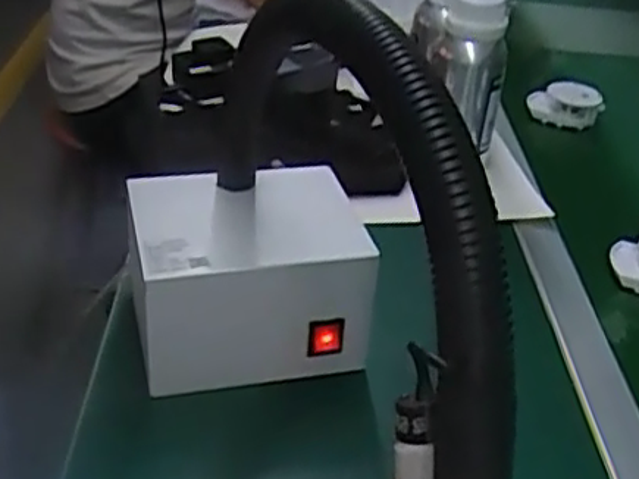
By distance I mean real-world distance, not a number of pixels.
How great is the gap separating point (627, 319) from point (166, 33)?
772 millimetres

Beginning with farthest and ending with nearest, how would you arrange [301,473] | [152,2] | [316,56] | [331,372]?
[152,2]
[316,56]
[331,372]
[301,473]

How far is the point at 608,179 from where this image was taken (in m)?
1.069

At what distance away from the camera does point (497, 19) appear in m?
0.814

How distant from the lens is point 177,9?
4.276 ft

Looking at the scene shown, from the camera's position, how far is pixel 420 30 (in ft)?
2.949

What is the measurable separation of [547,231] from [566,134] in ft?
0.811

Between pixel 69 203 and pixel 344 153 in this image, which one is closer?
pixel 344 153

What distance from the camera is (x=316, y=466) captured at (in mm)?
563

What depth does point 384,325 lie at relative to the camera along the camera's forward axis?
0.605 m

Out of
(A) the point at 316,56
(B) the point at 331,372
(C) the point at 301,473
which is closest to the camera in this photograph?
(C) the point at 301,473

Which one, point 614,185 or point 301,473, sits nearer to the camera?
point 301,473

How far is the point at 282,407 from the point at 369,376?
6.8cm

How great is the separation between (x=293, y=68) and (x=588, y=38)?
60.3 cm

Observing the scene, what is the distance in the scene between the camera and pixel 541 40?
1372 mm

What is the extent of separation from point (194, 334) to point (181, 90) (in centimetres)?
46.8

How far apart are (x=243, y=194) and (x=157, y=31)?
0.731m

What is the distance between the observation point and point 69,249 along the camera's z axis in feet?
5.298

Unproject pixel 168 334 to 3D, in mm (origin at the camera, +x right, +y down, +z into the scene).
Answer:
(-100, 62, 571)

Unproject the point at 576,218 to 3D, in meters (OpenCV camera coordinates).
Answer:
(0.325, -0.027, 1.096)

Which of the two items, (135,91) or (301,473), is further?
(135,91)

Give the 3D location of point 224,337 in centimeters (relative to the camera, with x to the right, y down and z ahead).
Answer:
(-6.4, 6.6, 58.3)

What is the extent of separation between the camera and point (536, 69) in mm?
1366
